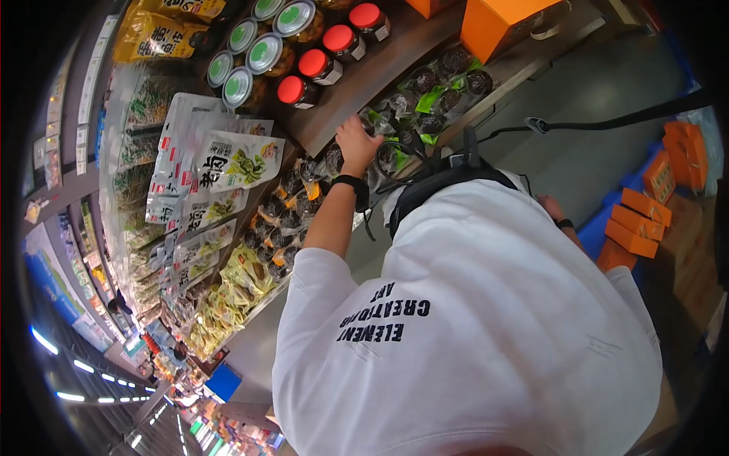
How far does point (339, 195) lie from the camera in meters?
0.432

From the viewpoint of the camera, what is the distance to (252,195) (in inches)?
27.26

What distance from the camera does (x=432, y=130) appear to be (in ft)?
1.896

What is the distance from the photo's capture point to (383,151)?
605 millimetres

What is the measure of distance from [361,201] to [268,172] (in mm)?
296

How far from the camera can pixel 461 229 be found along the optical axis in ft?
0.830

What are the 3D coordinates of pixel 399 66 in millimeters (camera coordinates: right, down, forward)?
(58, -427, 489)

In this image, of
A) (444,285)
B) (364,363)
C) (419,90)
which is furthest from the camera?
(419,90)

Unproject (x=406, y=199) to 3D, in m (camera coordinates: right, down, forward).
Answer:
(0.046, -0.052, 0.359)

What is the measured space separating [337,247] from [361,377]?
0.258 metres

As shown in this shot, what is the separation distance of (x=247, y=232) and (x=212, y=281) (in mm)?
456

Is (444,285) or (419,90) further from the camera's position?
(419,90)

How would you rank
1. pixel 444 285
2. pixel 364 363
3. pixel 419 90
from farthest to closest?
1. pixel 419 90
2. pixel 444 285
3. pixel 364 363

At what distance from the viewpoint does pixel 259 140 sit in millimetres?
506

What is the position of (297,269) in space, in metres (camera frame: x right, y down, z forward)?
(-0.121, 0.055, 0.336)

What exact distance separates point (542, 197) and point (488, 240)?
471 mm

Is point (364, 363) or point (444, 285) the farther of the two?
point (444, 285)

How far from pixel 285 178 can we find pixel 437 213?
571 millimetres

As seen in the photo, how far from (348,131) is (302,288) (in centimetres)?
38.1

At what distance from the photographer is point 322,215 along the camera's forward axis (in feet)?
1.333

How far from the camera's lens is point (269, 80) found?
1.435 ft

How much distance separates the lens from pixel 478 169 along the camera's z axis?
0.343 meters
